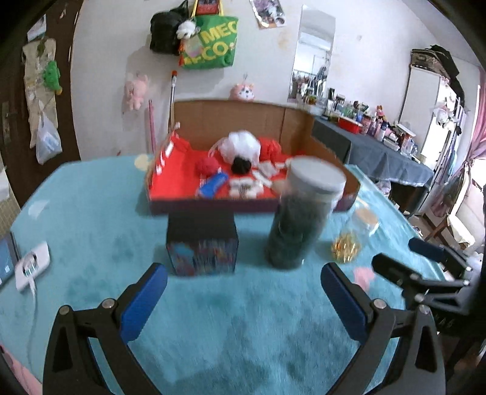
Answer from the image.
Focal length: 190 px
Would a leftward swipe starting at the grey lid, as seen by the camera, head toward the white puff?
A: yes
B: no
A
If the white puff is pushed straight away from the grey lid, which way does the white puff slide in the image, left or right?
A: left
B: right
A
